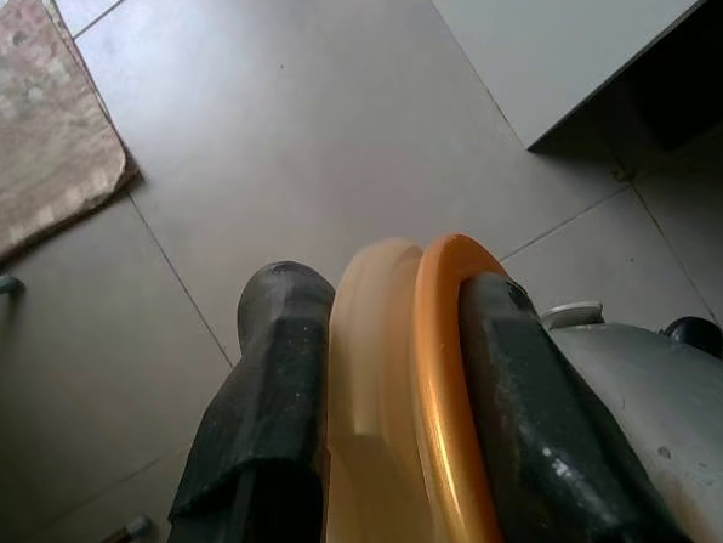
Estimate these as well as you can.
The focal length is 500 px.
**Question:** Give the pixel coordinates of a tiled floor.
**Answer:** (269, 130)

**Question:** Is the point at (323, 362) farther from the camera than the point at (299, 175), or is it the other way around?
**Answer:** the point at (299, 175)

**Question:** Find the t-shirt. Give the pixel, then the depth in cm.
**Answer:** not in frame

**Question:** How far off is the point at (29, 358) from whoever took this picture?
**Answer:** approximately 78.1 cm

